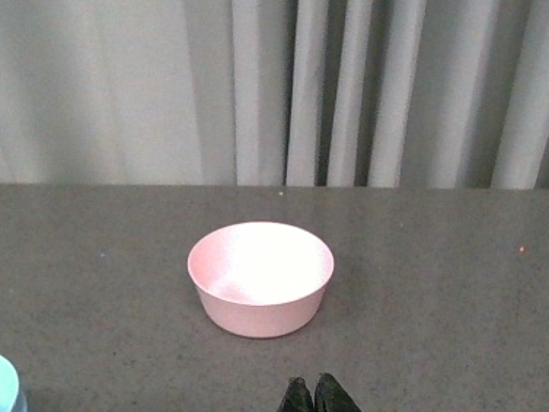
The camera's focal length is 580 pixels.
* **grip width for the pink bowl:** 11.3 centimeters.
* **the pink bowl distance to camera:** 52.8 centimeters.
